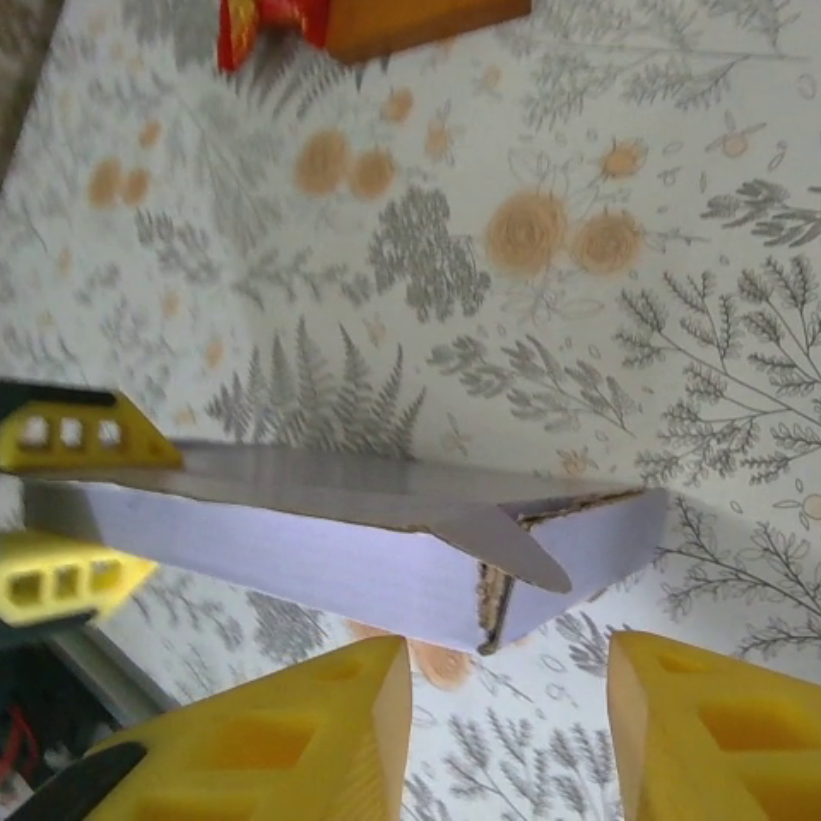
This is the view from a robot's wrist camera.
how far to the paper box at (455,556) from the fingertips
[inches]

~2.2 inches

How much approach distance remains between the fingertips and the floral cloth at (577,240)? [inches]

~9.3 inches

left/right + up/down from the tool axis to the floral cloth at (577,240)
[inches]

right: 1.4 inches and up: 0.5 inches

